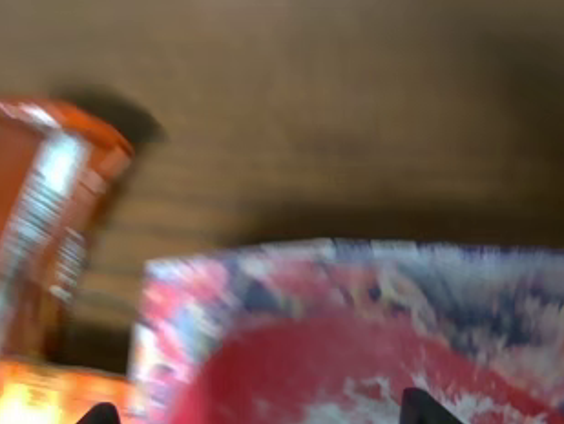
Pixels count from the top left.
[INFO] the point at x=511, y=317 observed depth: 12.0 centimeters
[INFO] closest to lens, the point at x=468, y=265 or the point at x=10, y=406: the point at x=468, y=265
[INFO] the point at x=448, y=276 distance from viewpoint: 12.6 centimeters
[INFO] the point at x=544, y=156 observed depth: 18.8 centimeters
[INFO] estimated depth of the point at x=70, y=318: 19.3 centimeters
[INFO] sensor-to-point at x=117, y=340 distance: 18.8 centimeters
